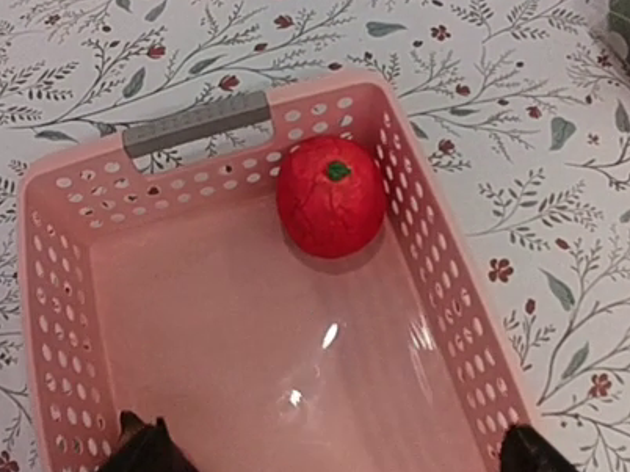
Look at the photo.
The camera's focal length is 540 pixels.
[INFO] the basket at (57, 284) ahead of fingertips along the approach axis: 0.147m
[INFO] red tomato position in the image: (328, 195)
